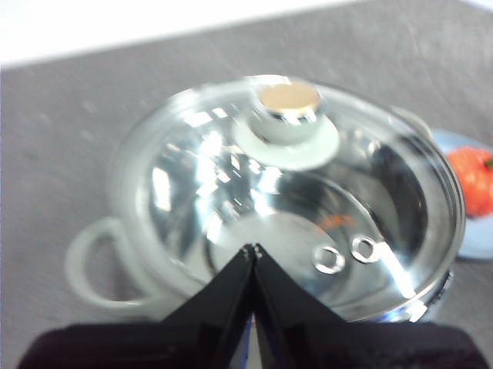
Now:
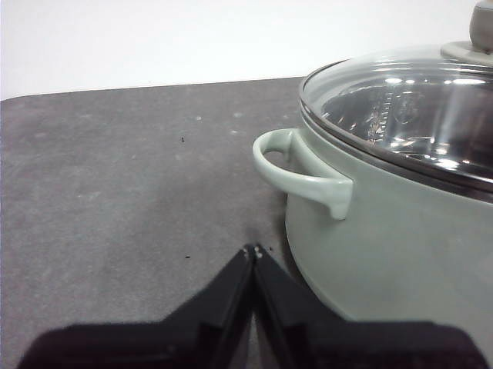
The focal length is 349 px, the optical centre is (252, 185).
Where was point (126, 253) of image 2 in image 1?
out of view
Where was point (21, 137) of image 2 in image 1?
out of view
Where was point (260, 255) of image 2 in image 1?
on the gripper
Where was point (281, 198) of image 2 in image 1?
hidden
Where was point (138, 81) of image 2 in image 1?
out of view
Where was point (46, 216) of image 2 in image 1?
out of view
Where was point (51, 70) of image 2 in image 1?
out of view
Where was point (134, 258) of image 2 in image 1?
out of view
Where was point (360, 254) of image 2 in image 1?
hidden
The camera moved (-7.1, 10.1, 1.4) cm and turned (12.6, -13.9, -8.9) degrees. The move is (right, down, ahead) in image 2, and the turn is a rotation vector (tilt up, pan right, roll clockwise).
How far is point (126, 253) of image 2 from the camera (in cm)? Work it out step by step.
Match in image 1: out of view, so can't triangulate
Estimated depth: about 30.7 cm
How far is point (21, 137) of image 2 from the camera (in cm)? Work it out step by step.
Match in image 1: out of view, so can't triangulate
Estimated depth: about 52.2 cm
